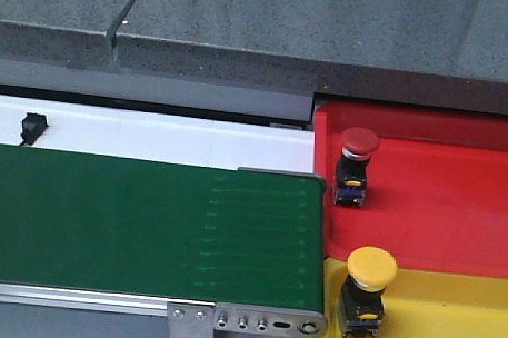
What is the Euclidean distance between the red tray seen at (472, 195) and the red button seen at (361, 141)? Looks like 15.7 centimetres.
